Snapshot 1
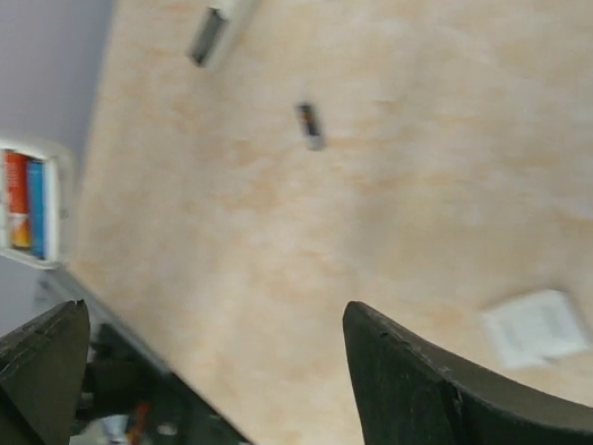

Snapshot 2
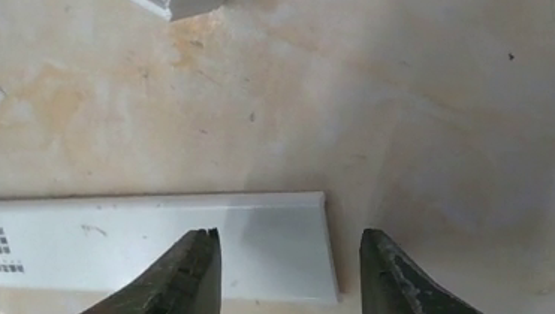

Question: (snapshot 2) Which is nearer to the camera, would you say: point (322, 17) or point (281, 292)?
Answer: Point (322, 17)

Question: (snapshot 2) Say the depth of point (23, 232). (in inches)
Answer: 7.7 inches

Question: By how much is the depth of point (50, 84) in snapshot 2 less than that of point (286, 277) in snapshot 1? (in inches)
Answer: 9.5 inches

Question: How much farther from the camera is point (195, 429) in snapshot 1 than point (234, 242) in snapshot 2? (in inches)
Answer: 12.0 inches

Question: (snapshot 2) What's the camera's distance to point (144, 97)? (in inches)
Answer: 6.5 inches

